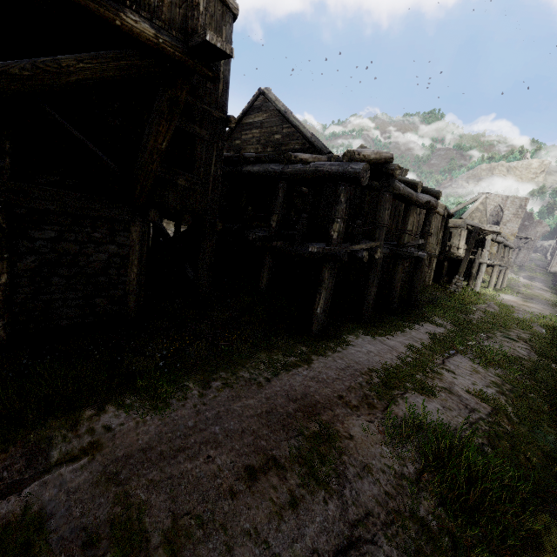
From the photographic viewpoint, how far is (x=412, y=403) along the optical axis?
5.43m

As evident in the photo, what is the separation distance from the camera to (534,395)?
6.75 meters

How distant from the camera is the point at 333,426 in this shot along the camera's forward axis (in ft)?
15.0

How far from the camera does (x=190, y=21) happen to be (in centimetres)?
430

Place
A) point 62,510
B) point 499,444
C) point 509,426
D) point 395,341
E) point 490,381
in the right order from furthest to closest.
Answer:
point 395,341
point 490,381
point 509,426
point 499,444
point 62,510

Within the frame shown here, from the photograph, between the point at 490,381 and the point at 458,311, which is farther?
the point at 458,311

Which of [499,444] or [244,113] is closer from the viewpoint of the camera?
[499,444]

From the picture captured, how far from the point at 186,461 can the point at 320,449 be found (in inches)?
73.9

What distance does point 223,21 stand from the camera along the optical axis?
22.9ft

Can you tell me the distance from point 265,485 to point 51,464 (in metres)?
2.54

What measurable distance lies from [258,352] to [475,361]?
6306 mm

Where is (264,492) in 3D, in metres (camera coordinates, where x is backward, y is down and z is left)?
(-3.36, 2.58, 0.17)

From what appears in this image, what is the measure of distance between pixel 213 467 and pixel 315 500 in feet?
4.30

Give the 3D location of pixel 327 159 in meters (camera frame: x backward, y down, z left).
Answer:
(-10.45, -4.46, -1.84)

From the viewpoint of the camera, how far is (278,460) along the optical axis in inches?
150

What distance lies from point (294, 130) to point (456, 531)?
12.5m

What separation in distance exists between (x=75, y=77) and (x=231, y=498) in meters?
6.00

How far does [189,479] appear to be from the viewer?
3348 mm

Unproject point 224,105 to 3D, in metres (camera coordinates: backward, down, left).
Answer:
(-7.59, -4.71, 1.46)

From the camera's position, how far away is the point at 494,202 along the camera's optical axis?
3981 cm

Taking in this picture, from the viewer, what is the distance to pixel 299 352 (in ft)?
21.3

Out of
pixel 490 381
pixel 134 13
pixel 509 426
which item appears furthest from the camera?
pixel 490 381

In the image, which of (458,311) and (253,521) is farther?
(458,311)
